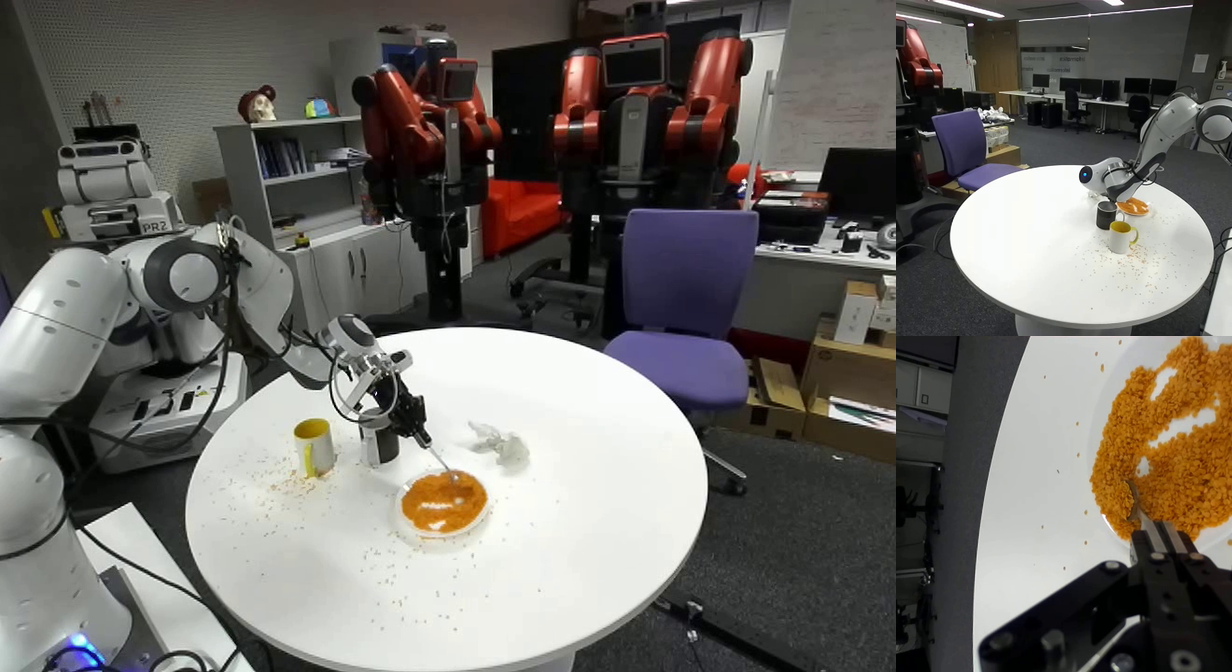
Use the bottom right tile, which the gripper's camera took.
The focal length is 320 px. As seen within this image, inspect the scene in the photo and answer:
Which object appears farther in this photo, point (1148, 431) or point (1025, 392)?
point (1025, 392)

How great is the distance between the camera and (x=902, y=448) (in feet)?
12.985

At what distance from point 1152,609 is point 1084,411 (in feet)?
1.014

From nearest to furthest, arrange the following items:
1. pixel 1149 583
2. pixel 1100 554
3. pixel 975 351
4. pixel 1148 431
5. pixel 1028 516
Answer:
pixel 1149 583, pixel 1148 431, pixel 1100 554, pixel 1028 516, pixel 975 351

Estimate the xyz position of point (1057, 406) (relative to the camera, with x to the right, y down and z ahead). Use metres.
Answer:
(-0.007, -0.126, 0.414)

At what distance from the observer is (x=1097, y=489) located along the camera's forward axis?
0.307 meters

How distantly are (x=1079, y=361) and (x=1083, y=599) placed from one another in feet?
1.116

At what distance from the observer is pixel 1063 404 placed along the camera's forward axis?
403 millimetres

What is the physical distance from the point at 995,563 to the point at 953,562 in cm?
320.8

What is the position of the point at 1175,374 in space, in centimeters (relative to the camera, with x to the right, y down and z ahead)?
(9.1, -10.5, 25.1)

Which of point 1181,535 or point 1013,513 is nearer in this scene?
point 1181,535

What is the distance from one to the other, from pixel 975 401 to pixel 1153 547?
3267mm

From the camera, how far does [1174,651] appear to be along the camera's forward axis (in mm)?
70

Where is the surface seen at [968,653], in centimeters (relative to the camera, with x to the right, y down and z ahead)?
(-86.1, 137.3, 303.4)

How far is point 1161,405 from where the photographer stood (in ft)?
0.838

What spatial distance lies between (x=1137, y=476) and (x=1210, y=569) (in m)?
0.176

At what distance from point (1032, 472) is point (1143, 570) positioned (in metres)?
0.366

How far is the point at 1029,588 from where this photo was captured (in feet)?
1.513

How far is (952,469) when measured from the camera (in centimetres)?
372.8

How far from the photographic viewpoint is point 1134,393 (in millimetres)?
286

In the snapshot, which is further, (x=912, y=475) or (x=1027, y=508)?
(x=912, y=475)

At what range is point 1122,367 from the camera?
0.961 feet

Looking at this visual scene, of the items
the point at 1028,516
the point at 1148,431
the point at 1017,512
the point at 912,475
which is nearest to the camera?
the point at 1148,431
